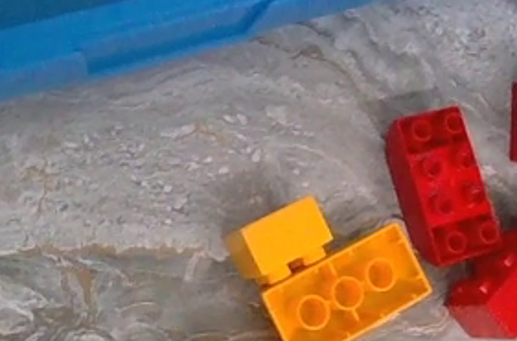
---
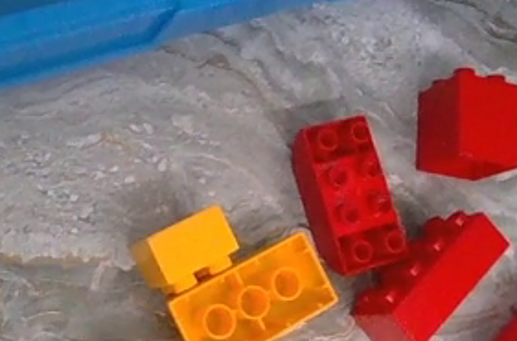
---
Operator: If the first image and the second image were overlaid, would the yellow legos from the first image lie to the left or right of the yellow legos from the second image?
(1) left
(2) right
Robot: 2
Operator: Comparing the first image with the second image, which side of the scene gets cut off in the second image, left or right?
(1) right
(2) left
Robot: 2
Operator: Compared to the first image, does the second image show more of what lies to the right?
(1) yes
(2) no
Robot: 1
